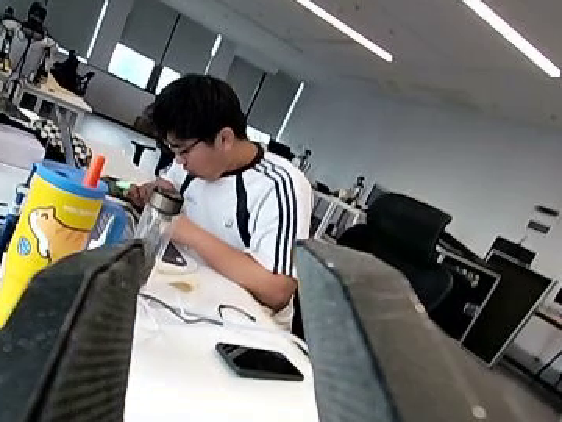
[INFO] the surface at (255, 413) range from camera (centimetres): 64.2
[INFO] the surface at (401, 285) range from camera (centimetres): 7.4
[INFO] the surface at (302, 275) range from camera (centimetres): 9.1
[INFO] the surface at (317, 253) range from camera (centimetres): 8.3
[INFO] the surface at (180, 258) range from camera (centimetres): 111.2
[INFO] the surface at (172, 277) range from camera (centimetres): 96.6
